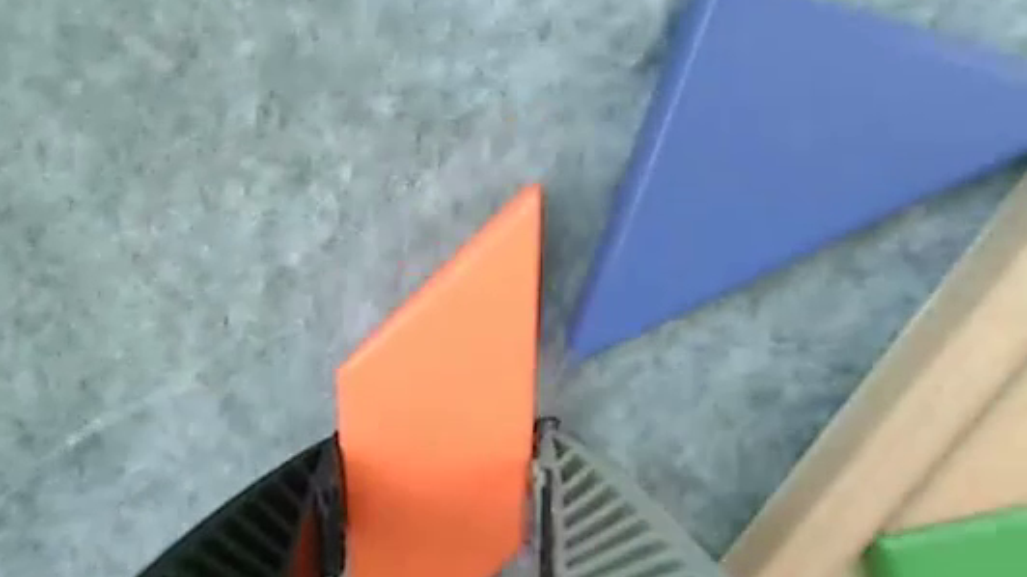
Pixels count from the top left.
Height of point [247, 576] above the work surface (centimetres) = 2.0
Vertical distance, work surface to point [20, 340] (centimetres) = 0.0
